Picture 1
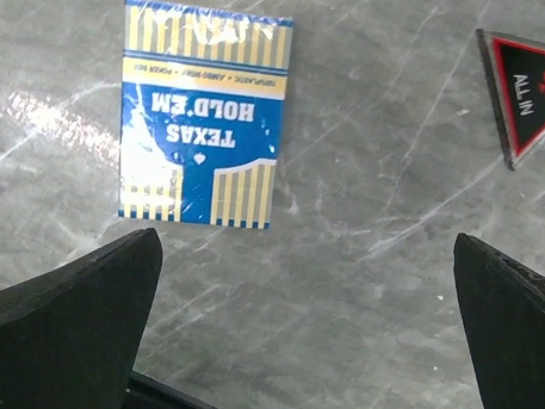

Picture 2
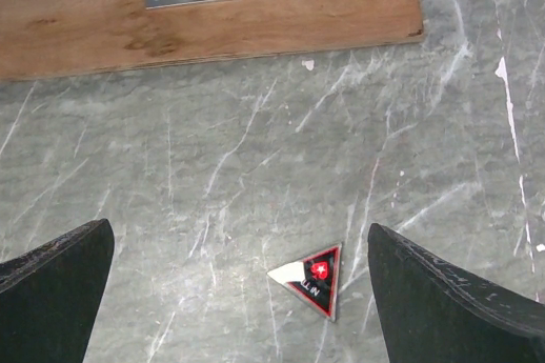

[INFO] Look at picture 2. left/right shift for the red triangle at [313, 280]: right by 5.3 centimeters
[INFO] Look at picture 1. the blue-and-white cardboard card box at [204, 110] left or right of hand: left
